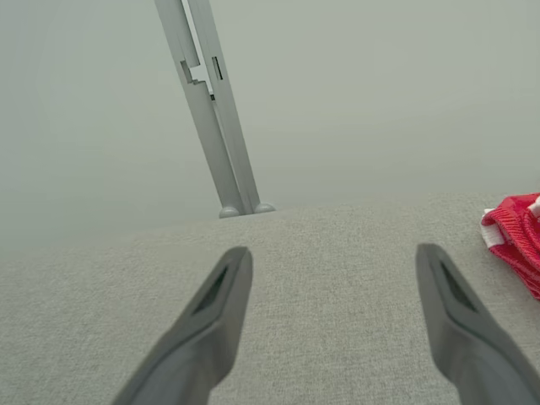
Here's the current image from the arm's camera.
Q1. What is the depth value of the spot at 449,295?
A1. Around 0.085 meters.

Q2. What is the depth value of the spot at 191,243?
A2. Around 0.423 meters.

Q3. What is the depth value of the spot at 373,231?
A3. Around 0.369 meters.

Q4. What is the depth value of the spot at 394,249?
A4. Around 0.334 meters.

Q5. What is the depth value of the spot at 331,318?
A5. Around 0.276 meters.

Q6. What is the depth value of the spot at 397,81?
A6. Around 0.641 meters.

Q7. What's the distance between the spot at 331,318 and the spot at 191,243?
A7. Around 0.192 meters.

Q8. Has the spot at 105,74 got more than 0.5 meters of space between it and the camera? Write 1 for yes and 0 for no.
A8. 1

